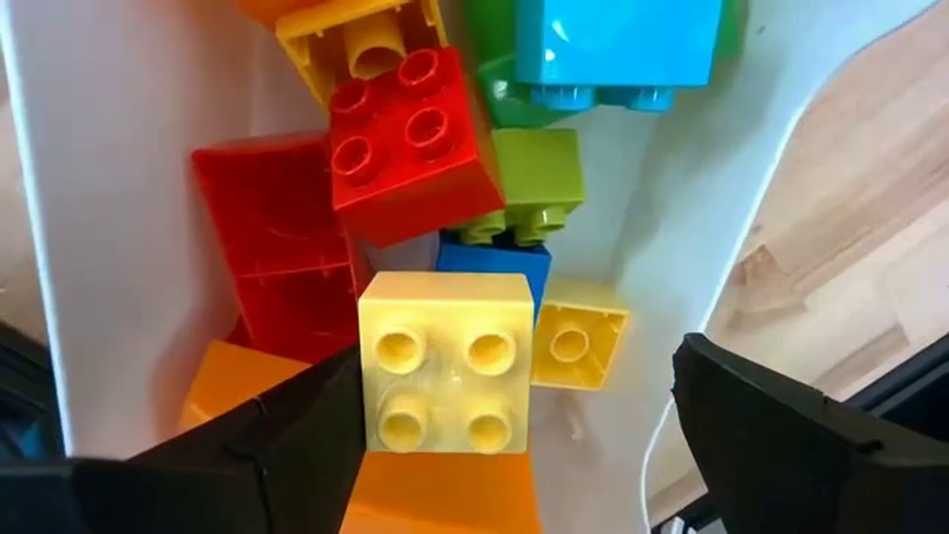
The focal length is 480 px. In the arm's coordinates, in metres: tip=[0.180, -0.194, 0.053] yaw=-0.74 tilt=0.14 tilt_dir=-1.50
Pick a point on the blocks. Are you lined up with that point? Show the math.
Blocks: pixel (445, 364)
Spot straight below the gripper: (523, 355)
Offset right in the picture ≈ -0.018 m
Offset up in the picture ≈ 0.011 m
Picture right, in the arm's axes = (cos(yaw), sin(yaw)) = (cos(-0.74), sin(-0.74)) = (0.738, -0.674)
Picture up, in the arm's axes = (-sin(yaw), cos(yaw)) = (0.674, 0.738)
Move = offset right × picture right + offset up × picture up = -0.018 × (0.738, -0.674) + 0.011 × (0.674, 0.738) = (-0.006, 0.020) m
Goal = tip + move = (0.180, -0.194) + (-0.006, 0.020) = (0.174, -0.174) m
Distance to move = √((-0.006)² + 0.020²) = 0.021 m
Lined up (within 0.02 m)? 0.021 ≥ 0.02, so no
